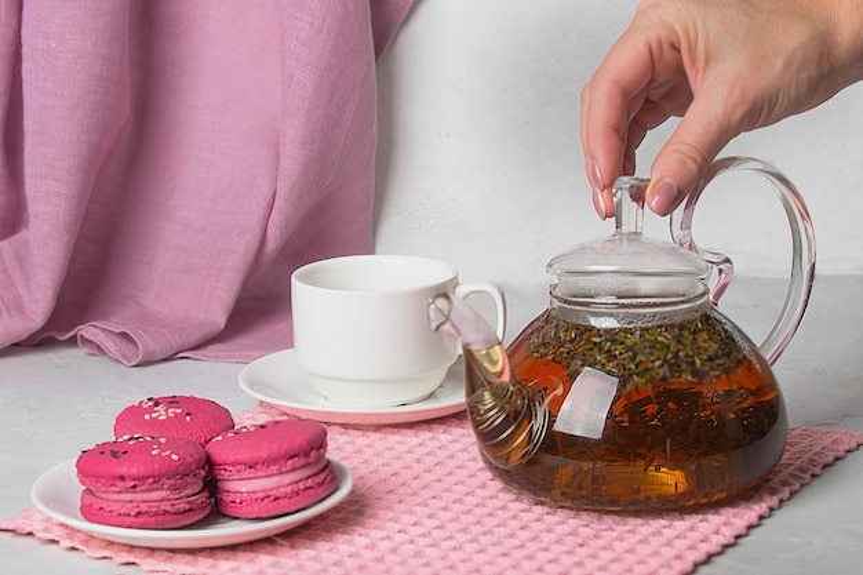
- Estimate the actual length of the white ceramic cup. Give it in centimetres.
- About 11.5 centimeters
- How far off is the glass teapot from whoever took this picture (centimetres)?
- About 93.2 centimeters
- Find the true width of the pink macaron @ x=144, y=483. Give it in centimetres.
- About 5.7 centimeters
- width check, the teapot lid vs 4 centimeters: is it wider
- Yes
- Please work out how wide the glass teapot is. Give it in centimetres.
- About 18.1 centimeters
